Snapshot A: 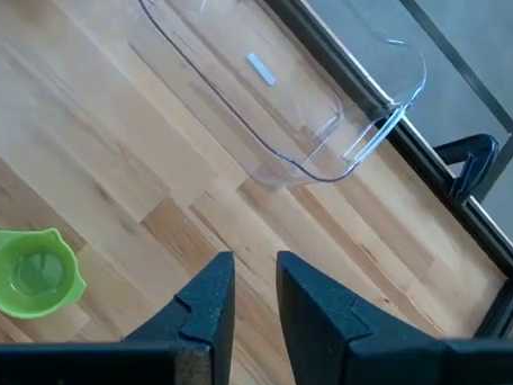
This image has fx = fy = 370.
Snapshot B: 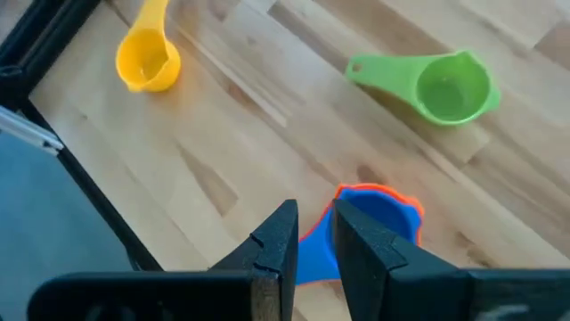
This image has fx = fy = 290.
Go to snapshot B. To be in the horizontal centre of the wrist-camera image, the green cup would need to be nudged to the left.
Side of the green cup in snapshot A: left.
